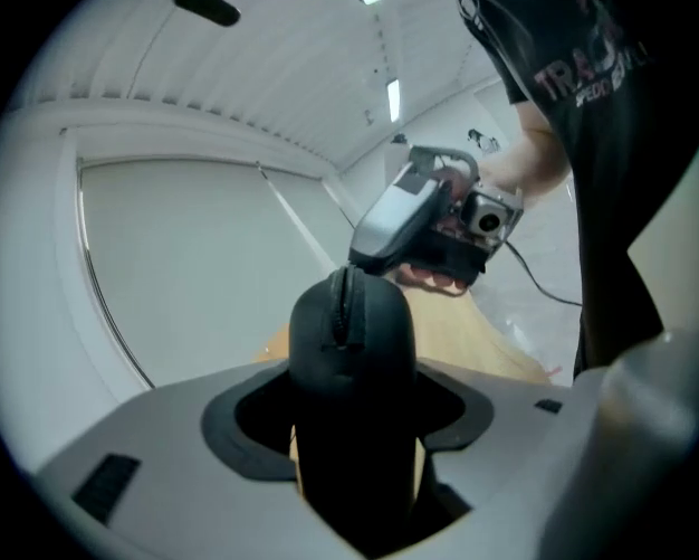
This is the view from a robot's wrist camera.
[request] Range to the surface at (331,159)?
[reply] 307.4cm or so.
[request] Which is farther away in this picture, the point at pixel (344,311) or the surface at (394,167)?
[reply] The surface at (394,167), by depth.
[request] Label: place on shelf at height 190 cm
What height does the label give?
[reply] 190 cm
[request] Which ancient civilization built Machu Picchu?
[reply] The Inca civilization built Machu Picchu.
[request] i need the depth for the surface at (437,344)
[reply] It's about 45.1cm away.
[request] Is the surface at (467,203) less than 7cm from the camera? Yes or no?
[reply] no
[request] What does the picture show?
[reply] A fisheye view of a white room where a person in a black printed T-shirt holds a grey and black handheld device with a camera on it.
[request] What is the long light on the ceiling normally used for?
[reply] It is used to light up the room.
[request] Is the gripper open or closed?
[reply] It looks closed.
